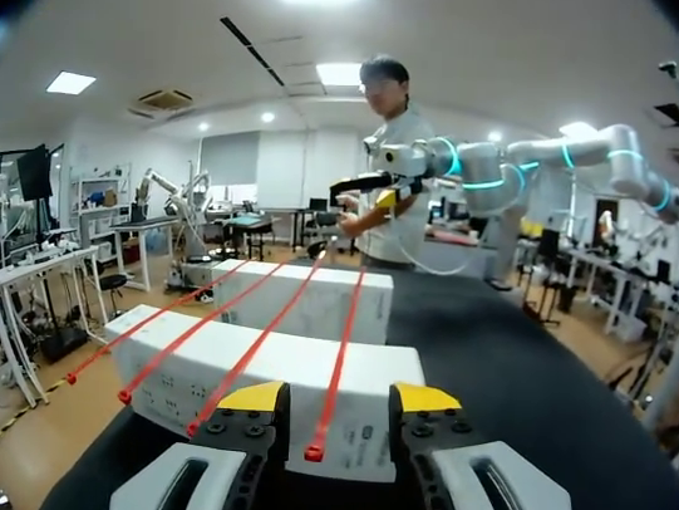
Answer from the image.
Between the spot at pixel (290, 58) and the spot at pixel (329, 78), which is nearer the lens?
The spot at pixel (290, 58) is nearer the lens.
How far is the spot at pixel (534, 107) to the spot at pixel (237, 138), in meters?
roughly 5.57 m
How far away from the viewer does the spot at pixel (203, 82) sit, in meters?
2.63 m.
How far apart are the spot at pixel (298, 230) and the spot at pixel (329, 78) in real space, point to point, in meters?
Somewhere around 3.09 m.
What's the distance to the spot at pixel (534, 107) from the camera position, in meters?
That's 2.46 m.
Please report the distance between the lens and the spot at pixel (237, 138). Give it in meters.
I'd say 5.17 m.
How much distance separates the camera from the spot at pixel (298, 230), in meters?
Estimated at 5.30 m.
